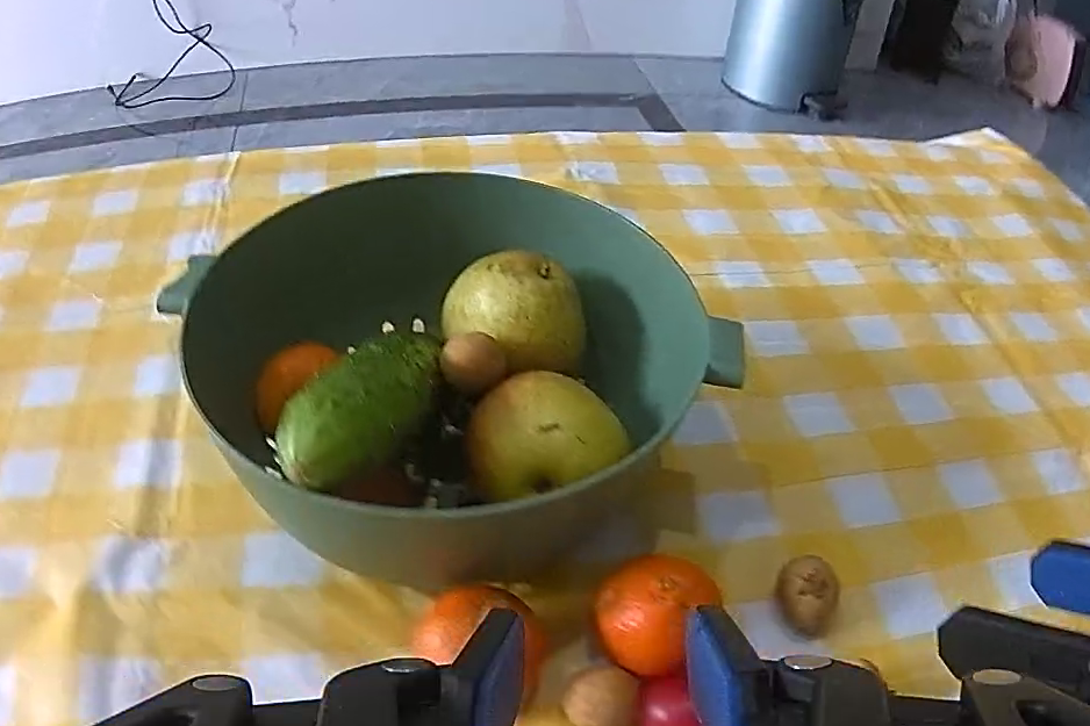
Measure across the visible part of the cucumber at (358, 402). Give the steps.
Physical size: about 3.8 cm
Edge pixels: (330, 365), (403, 461)
Size in the image = sqrt((403 - 330)^2 + (461 - 365)^2) = 121 px
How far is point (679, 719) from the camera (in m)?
0.268
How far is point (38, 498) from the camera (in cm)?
31.2
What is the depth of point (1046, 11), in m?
2.070
